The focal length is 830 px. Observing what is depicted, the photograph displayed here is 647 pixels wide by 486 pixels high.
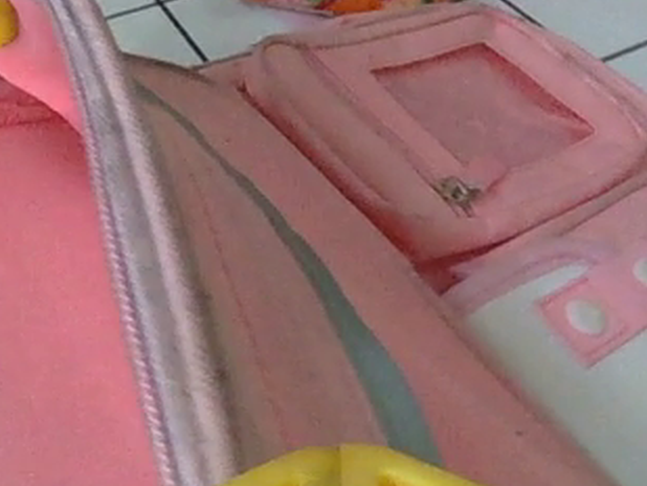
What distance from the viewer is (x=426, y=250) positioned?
299mm

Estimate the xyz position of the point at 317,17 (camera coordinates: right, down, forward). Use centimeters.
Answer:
(-0.4, -14.5, 52.5)

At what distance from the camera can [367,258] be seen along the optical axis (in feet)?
0.80

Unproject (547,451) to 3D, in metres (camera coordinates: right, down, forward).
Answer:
(0.056, 0.052, 0.211)

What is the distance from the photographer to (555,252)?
0.28 m

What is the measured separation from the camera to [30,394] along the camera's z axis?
188 millimetres

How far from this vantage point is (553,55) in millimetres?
373

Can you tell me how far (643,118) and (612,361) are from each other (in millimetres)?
144

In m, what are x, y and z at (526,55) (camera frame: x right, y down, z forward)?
(0.094, -0.087, 0.380)

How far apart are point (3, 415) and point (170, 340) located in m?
0.09

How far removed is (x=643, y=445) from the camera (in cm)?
23.4

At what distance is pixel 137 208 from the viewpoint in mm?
126

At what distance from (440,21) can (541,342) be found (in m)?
0.19

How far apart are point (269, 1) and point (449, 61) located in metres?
0.18

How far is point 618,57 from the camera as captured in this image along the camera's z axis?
49.7cm

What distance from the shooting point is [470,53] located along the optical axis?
0.39m

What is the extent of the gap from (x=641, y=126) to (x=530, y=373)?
0.15m
